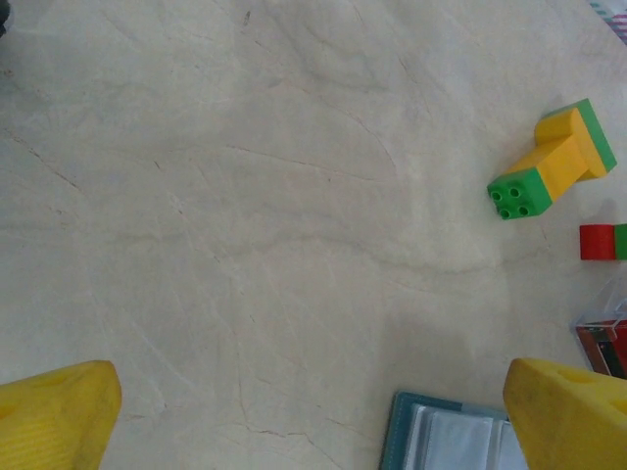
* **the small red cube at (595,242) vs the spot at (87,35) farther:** small red cube at (595,242)
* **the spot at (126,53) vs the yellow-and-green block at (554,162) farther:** yellow-and-green block at (554,162)
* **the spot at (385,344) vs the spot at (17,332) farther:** spot at (385,344)
